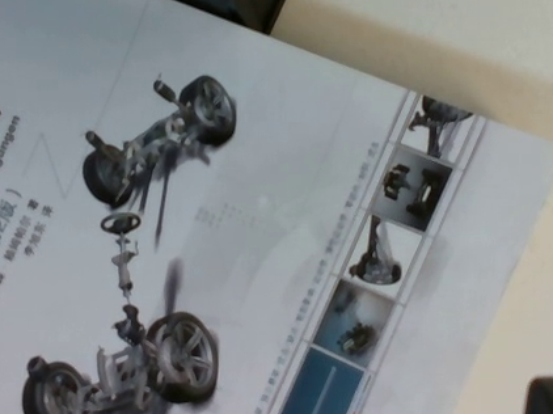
(1) What's the range from the camera to pixel (x=270, y=410)?
Solution: 0.278 m
(2) Tell me how far into the scene pixel (x=274, y=153) sits, measured from the camera.
Solution: 0.290 m
(3) How long would a straight line from pixel (x=343, y=232) to pixel (x=295, y=288) be?
Solution: 0.027 m
(4) Straight-line distance, pixel (x=535, y=70) to pixel (x=270, y=410)?
Solution: 0.164 m
(5) How much distance lies between pixel (x=193, y=413) and pixel (x=358, y=376), point to point?
Solution: 0.061 m
(6) What's the depth to pixel (x=358, y=376)?
Solution: 0.275 m
(7) please estimate depth for pixel (x=535, y=70)
Solution: 0.309 m
